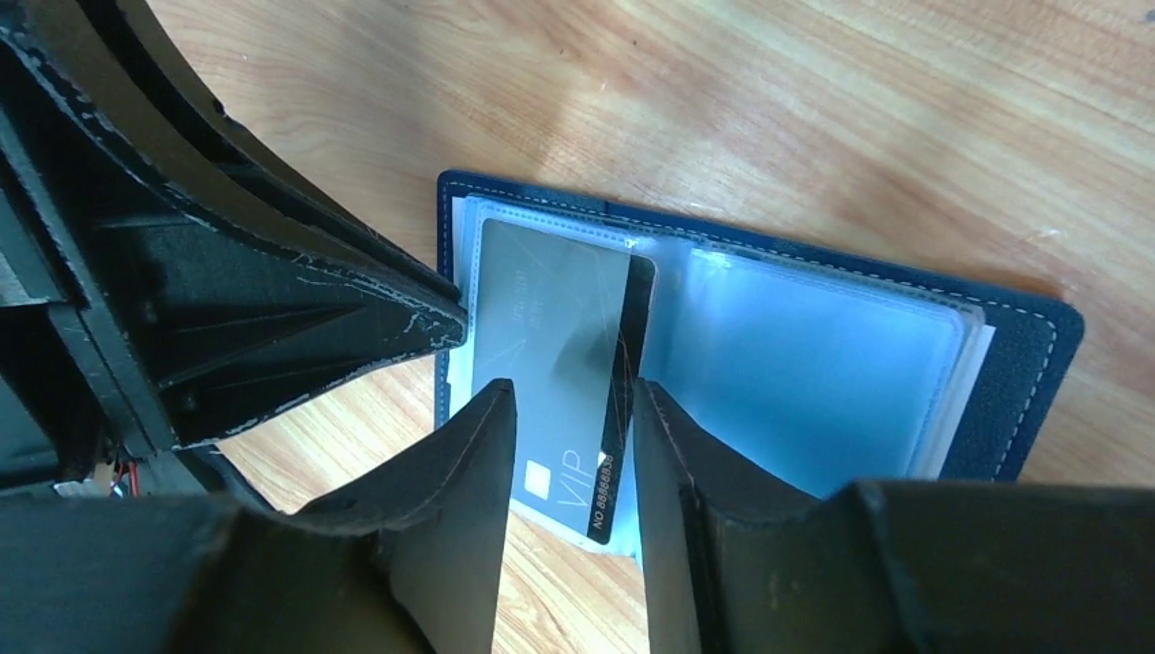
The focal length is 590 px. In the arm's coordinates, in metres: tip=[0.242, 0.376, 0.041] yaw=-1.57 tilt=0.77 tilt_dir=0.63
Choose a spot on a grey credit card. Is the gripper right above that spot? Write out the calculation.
Grey credit card: pixel (559, 354)
Spot straight below the gripper: (575, 377)
Offset right in the picture ≈ -0.005 m
Offset up in the picture ≈ 0.005 m
Picture right, in the arm's axes = (cos(yaw), sin(yaw)) = (cos(-1.57), sin(-1.57)) = (0.001, -1.000)
Picture up, in the arm's axes = (-sin(yaw), cos(yaw)) = (1.000, 0.001)
Move = offset right * picture right + offset up * picture up = -0.005 * (0.001, -1.000) + 0.005 * (1.000, 0.001) = (0.005, 0.005) m
Target = tip + move = (0.242, 0.376) + (0.005, 0.005) = (0.247, 0.381) m
Distance to move = sqrt(0.005^2 + 0.005^2) = 0.007 m
Lined up (within 0.02 m)? 0.007 < 0.02, so yes
